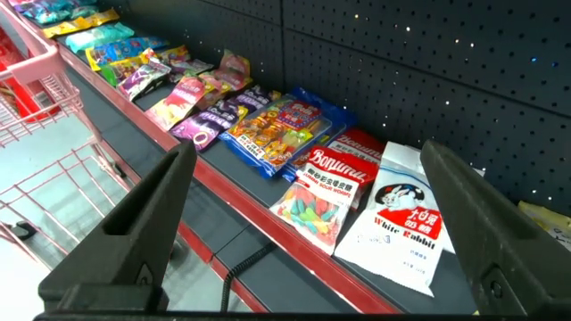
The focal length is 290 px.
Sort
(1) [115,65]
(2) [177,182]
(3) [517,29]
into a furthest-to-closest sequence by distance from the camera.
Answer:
1. (1) [115,65]
2. (3) [517,29]
3. (2) [177,182]

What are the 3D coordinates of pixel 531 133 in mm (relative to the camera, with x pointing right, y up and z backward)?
(371, 44, -445)

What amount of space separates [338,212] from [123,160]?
0.977m

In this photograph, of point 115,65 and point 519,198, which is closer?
point 519,198

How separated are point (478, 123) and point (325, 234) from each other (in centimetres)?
31.3

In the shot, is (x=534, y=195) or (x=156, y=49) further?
(x=156, y=49)

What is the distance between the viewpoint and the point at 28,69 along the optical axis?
0.456m

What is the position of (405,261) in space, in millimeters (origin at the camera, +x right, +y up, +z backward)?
(169, -141, -416)

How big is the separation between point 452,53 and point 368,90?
167 mm

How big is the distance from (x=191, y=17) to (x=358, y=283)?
0.852 metres

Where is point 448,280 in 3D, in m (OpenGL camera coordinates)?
(0.227, -0.166, -0.413)

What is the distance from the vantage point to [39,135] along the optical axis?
1.465 meters

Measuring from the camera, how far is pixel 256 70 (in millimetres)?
804

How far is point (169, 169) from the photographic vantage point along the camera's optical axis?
0.104 metres

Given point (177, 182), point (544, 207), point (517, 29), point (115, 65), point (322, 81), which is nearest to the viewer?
point (177, 182)

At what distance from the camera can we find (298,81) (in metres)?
0.712

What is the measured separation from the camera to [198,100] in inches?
27.44

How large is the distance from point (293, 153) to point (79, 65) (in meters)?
0.813

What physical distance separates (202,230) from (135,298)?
0.937 meters

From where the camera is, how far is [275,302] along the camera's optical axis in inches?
31.25

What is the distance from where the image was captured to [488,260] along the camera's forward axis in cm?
8.3

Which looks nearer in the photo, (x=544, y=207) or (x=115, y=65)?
(x=544, y=207)

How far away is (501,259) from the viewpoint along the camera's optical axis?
7.7cm
